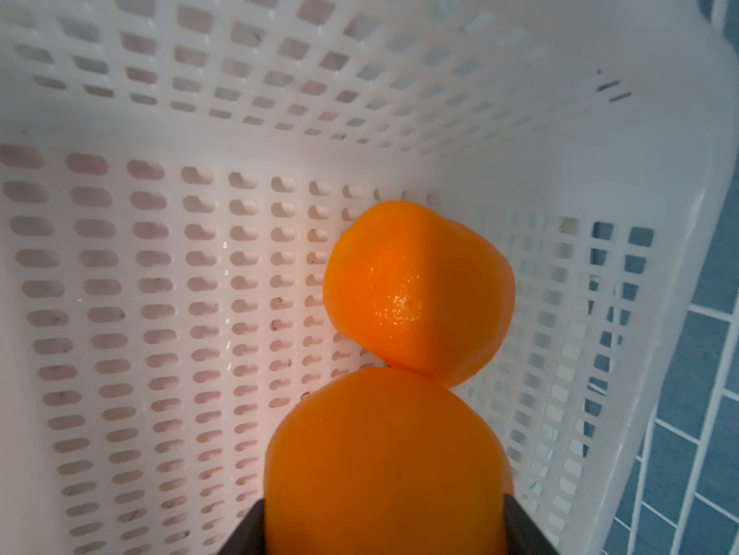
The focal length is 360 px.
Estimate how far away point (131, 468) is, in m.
0.160
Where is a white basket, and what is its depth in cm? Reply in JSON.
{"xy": [169, 250], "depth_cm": 14.3}
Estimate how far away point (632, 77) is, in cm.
10.7
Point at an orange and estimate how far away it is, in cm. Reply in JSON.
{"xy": [417, 280], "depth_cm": 12.4}
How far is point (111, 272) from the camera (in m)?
0.136
